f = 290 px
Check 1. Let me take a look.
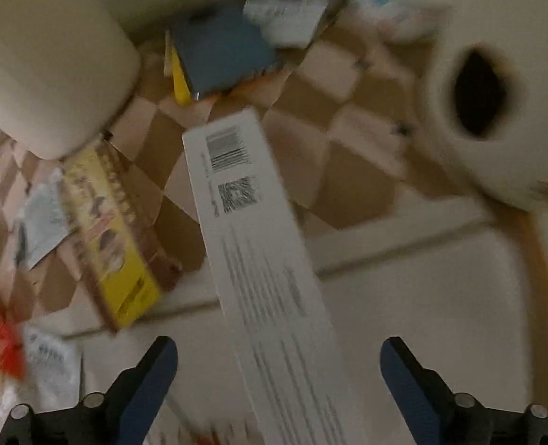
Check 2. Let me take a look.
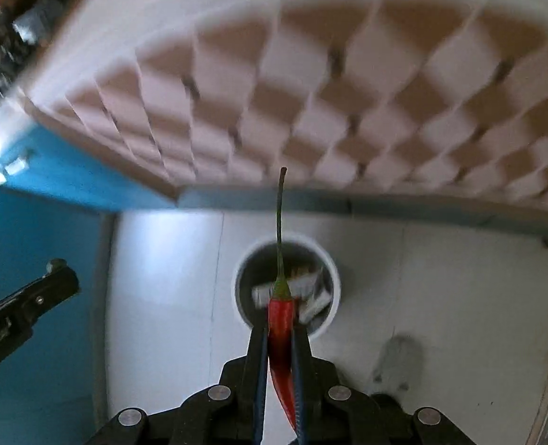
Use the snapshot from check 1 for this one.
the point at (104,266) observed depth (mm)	159
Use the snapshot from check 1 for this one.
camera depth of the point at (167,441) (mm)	122
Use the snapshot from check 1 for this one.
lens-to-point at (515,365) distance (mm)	110
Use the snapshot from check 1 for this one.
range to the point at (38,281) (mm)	167
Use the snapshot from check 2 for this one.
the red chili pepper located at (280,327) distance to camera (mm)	122
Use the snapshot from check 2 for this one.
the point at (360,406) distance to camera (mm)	67
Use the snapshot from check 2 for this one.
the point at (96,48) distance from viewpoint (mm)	162
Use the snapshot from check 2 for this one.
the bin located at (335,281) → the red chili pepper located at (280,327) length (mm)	454
